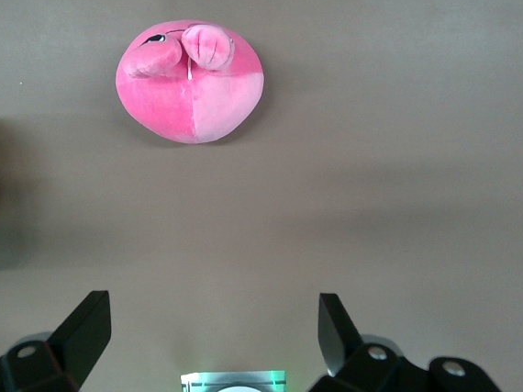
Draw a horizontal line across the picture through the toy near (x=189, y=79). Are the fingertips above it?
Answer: no
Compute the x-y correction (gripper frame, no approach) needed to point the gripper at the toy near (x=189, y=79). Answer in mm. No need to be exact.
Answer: left 44 / up 135
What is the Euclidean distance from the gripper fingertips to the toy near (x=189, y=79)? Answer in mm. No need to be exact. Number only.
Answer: 281
